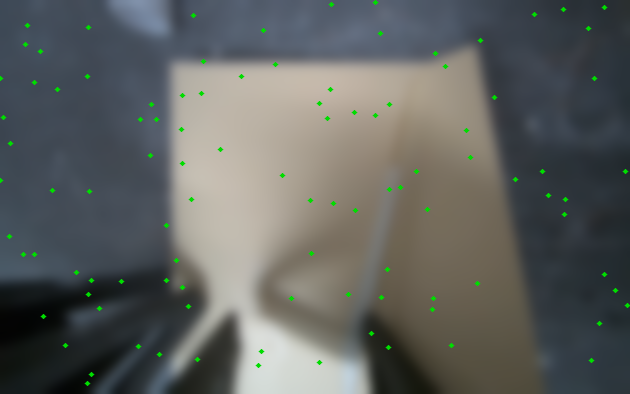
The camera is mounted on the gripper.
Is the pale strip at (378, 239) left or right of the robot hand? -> Right.
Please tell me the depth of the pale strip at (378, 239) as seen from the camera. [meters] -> 0.089 metres.
